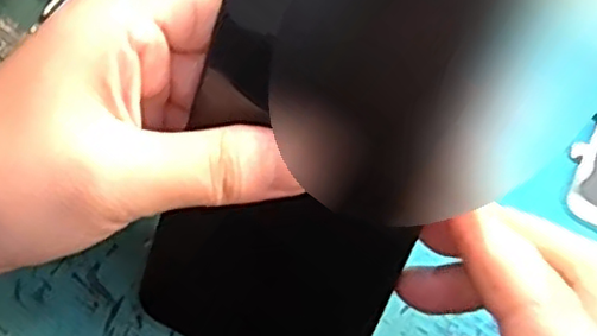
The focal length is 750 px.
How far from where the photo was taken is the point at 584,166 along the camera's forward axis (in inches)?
12.19

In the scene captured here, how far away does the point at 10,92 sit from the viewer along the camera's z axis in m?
0.20

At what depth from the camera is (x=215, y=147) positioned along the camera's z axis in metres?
0.21

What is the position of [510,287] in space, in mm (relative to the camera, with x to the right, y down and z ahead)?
(49, 28, 191)

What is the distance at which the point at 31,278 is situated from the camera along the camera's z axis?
0.26 metres

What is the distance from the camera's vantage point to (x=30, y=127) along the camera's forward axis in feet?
0.64

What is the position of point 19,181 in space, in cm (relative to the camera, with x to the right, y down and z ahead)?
(-7.4, 0.4, 19.0)

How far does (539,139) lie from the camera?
30.8 centimetres

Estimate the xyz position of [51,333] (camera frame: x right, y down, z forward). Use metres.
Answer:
(-0.088, 0.058, 0.261)

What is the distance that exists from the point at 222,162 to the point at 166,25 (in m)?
0.04

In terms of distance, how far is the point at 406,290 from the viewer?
234mm

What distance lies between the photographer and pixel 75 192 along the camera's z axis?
191 mm

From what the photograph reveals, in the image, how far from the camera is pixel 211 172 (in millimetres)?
208
